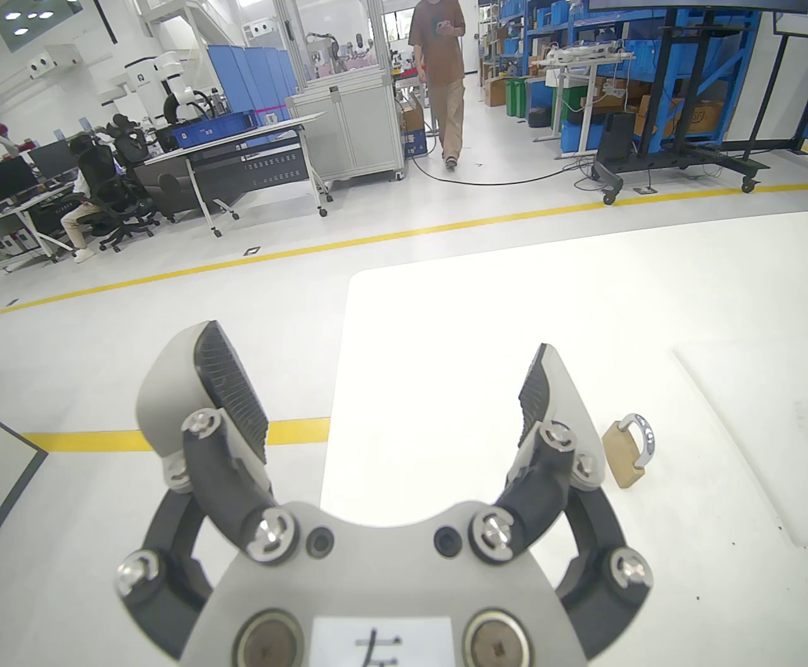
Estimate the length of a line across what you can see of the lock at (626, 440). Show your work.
Physical size ≈ 4.2 cm
Edge pixels: (617, 421), (643, 474)
Size in the image = sqrt((643 - 617)^2 + (474 - 421)^2) = 59 px
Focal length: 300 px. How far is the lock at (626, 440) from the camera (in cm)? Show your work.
Distance from the camera = focal length * physical size / size in the image = 300 * 4.2 / 59 = 21.4 cm
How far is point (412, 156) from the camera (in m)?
3.454
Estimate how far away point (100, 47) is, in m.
4.179
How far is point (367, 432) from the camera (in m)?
0.317
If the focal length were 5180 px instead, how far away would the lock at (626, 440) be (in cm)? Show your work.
Distance from the camera = focal length * physical size / size in the image = 5180 * 4.2 / 59 = 368.7 cm
